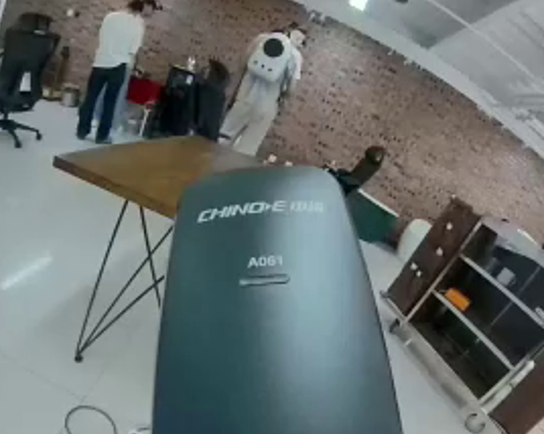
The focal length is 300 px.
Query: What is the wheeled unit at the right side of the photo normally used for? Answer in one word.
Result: Storage
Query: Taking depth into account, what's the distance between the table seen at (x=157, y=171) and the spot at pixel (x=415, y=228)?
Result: 3.67 m
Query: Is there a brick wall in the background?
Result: Yes, there is a brick wall in the background.
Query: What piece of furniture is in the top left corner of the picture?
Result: A black office chair
